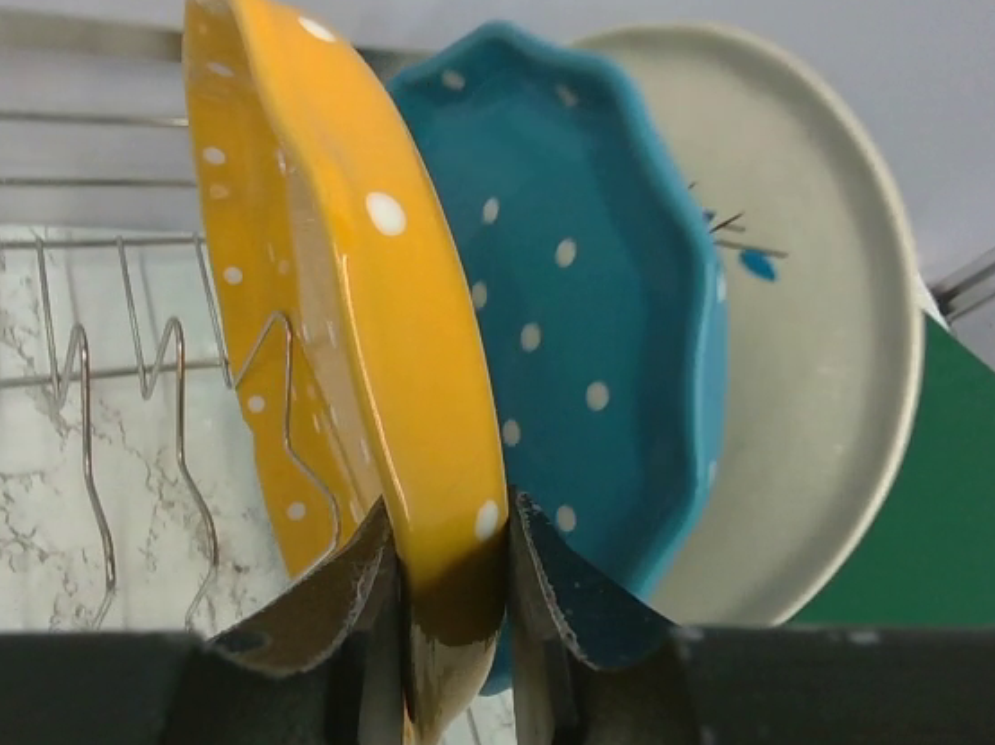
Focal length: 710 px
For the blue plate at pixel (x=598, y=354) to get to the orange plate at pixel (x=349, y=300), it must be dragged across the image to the left.
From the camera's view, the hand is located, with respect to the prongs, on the right.
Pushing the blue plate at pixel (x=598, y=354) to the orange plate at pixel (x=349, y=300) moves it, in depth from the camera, closer
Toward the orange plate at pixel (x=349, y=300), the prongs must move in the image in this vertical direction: up.
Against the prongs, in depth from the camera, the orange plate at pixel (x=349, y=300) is closer.
